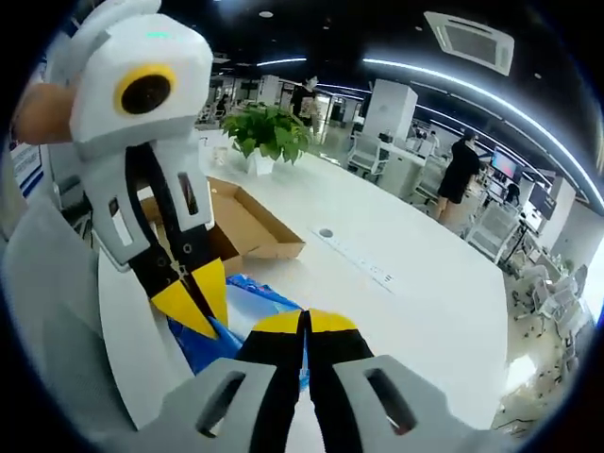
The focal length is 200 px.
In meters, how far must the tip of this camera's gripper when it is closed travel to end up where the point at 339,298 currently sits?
0.277

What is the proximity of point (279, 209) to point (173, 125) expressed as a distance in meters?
0.540

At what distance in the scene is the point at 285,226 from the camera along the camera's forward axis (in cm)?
46.3

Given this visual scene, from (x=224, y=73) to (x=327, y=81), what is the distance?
3.546 meters

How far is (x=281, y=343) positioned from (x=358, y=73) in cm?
622.6

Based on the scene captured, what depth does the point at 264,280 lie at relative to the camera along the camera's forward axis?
1.258 ft

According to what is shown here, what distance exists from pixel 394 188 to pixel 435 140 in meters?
3.648

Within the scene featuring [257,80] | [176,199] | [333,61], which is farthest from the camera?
[257,80]

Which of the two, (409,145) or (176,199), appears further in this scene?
(409,145)

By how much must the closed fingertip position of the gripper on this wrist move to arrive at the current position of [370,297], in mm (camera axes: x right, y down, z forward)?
(135, 105, 263)

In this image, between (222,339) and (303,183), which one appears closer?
(222,339)

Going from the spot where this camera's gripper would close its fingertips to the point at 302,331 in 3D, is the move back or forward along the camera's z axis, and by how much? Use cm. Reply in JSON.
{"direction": "back", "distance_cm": 3.4}

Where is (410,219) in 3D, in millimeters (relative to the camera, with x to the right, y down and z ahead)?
(458, -17, 762)

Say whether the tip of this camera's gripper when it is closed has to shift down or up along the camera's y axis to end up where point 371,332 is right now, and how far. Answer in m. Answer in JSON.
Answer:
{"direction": "down", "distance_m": 0.150}

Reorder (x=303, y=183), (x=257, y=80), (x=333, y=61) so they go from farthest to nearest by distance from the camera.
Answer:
1. (x=257, y=80)
2. (x=333, y=61)
3. (x=303, y=183)

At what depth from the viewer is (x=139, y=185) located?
0.319 feet

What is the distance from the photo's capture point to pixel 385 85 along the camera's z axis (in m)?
4.198

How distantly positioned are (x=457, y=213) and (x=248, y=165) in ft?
8.786

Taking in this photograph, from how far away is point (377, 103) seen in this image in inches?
180.22

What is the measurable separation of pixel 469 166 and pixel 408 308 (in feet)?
7.090

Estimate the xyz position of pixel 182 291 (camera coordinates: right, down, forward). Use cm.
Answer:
(-6.6, 3.7, 9.0)

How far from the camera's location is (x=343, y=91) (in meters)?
5.237

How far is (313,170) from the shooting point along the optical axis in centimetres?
101.7

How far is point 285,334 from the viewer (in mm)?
79

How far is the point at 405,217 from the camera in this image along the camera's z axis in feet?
2.503

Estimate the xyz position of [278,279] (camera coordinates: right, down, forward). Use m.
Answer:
(-0.049, 0.115, 0.394)

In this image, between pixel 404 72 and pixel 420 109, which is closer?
pixel 404 72
